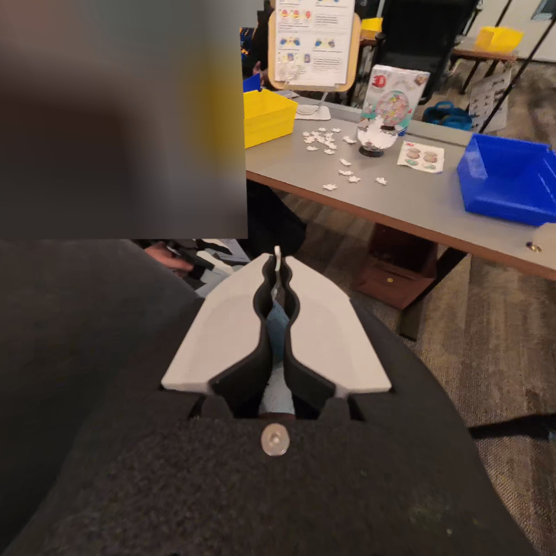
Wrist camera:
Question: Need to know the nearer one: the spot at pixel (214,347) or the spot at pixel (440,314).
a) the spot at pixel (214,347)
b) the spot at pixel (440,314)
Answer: a)

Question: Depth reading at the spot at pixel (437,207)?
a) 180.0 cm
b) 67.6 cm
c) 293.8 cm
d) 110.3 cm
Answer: b)

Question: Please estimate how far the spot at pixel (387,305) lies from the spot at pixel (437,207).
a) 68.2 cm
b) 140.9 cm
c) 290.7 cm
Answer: a)

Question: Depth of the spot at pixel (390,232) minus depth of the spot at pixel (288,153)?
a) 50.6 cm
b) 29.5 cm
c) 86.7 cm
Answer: a)

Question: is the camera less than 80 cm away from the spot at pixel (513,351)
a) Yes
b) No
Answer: b)

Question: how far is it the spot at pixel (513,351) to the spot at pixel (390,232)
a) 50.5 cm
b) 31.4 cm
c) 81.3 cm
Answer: c)

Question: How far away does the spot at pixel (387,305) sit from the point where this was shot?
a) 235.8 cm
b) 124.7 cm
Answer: b)

